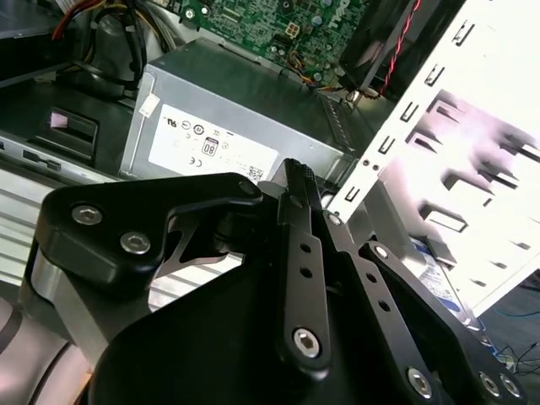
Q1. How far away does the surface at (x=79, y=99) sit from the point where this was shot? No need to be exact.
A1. Approx. 329 millimeters

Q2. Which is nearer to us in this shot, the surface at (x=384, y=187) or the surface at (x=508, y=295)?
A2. The surface at (x=384, y=187)

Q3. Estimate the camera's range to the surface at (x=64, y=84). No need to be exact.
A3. Approx. 335 millimeters

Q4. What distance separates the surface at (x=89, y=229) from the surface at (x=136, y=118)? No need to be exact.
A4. Approx. 154 millimeters

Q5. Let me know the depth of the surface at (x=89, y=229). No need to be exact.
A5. Approx. 72 millimeters

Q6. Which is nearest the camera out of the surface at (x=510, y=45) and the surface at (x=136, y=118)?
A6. The surface at (x=136, y=118)

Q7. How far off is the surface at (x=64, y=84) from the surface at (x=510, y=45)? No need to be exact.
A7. Approx. 441 millimeters

